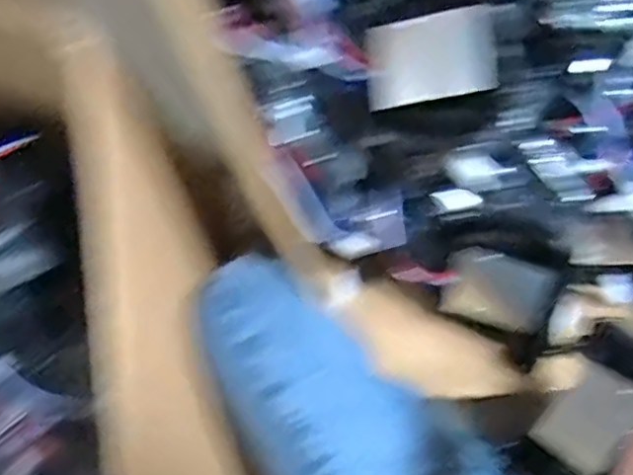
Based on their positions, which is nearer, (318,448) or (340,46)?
(318,448)

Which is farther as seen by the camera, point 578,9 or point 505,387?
point 505,387

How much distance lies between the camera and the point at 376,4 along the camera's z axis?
517mm

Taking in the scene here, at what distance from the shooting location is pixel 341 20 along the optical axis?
0.526 m

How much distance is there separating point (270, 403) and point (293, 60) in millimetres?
263

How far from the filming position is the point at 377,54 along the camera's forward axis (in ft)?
1.673

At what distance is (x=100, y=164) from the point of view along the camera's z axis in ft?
1.211

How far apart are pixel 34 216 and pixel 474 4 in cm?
36.6

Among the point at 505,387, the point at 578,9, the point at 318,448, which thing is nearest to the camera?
the point at 318,448

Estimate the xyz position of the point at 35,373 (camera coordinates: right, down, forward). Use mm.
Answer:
(-206, 100, 485)

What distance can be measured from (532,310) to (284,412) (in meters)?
0.239

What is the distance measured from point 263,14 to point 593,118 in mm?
270

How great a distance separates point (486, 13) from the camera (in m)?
0.466

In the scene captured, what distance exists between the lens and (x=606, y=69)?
0.500m

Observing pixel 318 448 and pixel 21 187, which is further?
pixel 21 187

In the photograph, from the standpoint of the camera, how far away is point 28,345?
1.611 feet

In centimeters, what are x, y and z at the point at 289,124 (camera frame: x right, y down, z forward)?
(-1.9, -8.2, 48.7)

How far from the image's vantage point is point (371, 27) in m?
0.507

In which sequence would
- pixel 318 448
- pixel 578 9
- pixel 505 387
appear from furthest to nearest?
1. pixel 505 387
2. pixel 578 9
3. pixel 318 448

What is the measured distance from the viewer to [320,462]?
0.400 m

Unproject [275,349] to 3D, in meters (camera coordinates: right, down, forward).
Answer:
(-0.025, 0.070, 0.411)

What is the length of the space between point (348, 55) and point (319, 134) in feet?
0.228

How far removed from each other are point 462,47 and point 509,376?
0.269 metres
